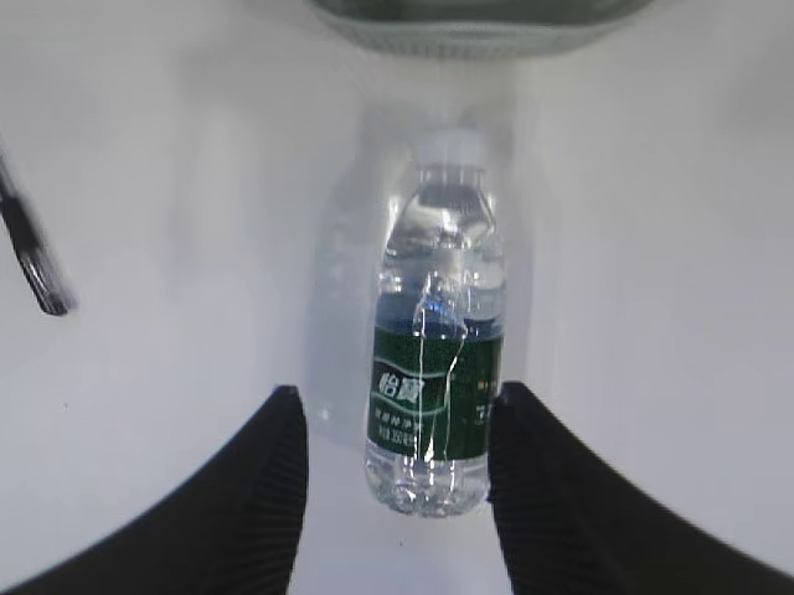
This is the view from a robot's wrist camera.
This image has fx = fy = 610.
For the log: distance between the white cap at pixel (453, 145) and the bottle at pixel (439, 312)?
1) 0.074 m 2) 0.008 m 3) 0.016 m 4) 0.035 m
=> 1) 0.074 m
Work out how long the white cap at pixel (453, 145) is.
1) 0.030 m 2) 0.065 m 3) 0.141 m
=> 1) 0.030 m
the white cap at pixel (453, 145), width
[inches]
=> 0.6 in
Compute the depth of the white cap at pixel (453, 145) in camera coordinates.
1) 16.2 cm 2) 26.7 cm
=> 2) 26.7 cm
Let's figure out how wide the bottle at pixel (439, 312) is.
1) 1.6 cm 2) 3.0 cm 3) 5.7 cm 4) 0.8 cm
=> 3) 5.7 cm
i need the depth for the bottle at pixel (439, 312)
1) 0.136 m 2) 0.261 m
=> 2) 0.261 m
